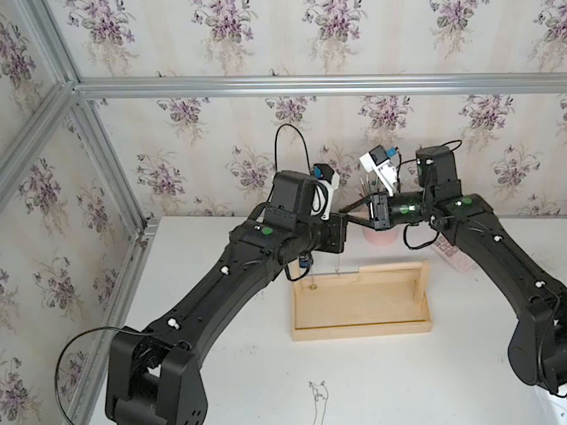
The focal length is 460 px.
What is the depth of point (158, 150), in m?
1.100
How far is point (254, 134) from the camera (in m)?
1.081
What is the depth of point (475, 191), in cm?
121.6
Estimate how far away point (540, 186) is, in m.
1.210
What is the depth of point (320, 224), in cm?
77.5
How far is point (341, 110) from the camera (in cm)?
104.4
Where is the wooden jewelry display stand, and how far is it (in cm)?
(393, 301), 106.3 cm
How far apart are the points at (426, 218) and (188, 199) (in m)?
0.720
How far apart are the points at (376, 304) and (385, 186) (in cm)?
33.4
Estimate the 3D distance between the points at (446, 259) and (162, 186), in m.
0.739
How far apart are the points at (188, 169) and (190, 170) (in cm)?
0.7
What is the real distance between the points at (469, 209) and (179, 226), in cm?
80.4
